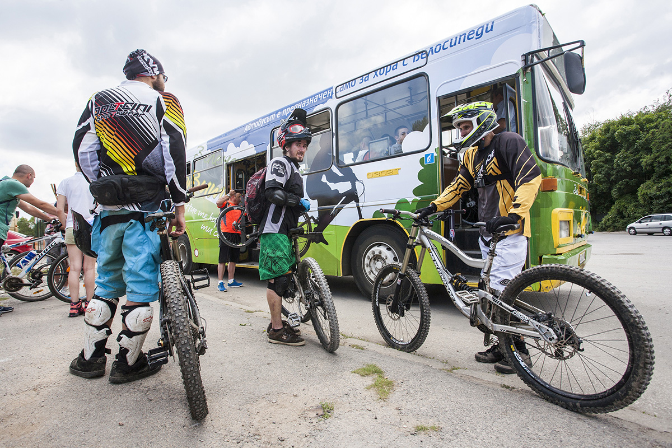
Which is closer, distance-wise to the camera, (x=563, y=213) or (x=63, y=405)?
(x=63, y=405)

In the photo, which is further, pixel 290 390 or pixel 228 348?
pixel 228 348

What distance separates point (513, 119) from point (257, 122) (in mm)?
4778

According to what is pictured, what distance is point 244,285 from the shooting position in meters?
6.89

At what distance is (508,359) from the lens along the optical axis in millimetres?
2320

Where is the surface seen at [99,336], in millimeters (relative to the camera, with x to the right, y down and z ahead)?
(-1643, 780, 2512)

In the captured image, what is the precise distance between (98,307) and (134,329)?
0.36 m

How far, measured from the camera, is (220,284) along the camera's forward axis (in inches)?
245

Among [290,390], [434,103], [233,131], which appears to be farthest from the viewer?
[233,131]

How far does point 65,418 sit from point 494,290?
2.75 m

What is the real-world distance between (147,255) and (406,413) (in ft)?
6.04

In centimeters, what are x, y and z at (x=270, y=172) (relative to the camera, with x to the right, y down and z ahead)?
(-57, -45, 316)

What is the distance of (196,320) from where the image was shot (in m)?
2.26

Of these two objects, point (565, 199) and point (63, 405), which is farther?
point (565, 199)

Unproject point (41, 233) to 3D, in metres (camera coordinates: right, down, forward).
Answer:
(-11.71, 0.37, 14.40)

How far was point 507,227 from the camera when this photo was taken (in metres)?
2.39

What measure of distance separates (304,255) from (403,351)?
3.01 meters

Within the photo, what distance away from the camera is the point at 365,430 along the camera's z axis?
185cm

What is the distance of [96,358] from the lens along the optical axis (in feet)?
8.37

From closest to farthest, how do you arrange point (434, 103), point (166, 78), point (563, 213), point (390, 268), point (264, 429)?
1. point (264, 429)
2. point (166, 78)
3. point (390, 268)
4. point (563, 213)
5. point (434, 103)

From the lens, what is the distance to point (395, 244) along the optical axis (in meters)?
4.76

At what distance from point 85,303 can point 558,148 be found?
600 centimetres

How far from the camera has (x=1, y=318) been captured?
14.9 ft
